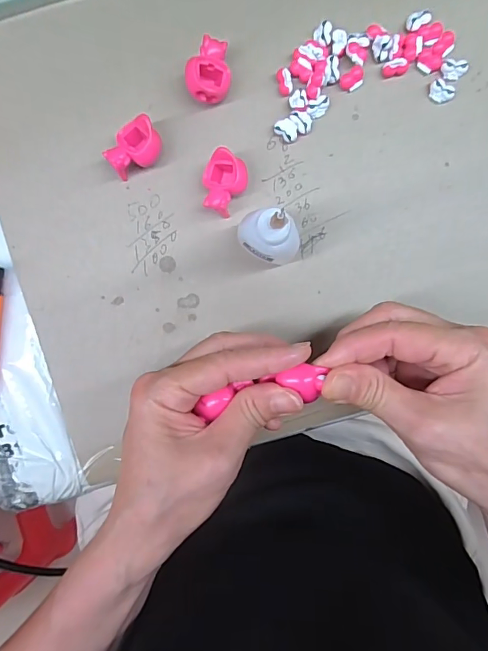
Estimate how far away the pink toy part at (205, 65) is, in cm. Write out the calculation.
Edge pixels: (208, 34), (207, 104)
Real span ≈ 4.0 cm
Apparent span = sqrt((208 - 207)^2 + (104 - 34)^2) = 70 px
Focal length ≈ 450 px
Distance = focal length * real span / apparent span = 450 * 4.0 / 70 = 25.7 cm
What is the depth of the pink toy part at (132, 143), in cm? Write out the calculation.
Edge pixels: (111, 165), (157, 131)
Real span ≈ 3.3 cm
Apparent span = sqrt((157 - 111)^2 + (165 - 131)^2) = 57 px
Distance = focal length * real span / apparent span = 450 * 3.3 / 57 = 26.1 cm
